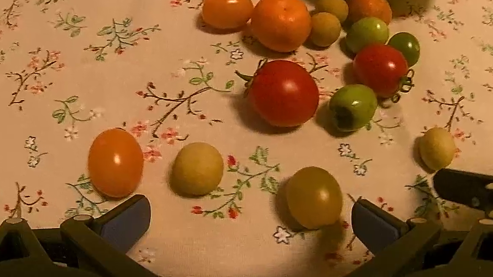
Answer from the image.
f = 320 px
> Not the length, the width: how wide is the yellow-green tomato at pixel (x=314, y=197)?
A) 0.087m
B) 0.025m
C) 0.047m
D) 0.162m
B) 0.025m
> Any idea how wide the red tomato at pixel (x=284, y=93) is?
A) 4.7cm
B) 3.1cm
B) 3.1cm
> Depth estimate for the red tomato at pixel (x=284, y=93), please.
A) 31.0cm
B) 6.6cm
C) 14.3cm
C) 14.3cm
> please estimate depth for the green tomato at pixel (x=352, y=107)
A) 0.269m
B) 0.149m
B) 0.149m
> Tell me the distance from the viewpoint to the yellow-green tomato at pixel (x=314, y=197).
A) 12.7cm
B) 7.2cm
A) 12.7cm
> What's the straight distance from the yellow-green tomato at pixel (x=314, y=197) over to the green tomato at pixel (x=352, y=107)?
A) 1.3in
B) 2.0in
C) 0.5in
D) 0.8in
B) 2.0in
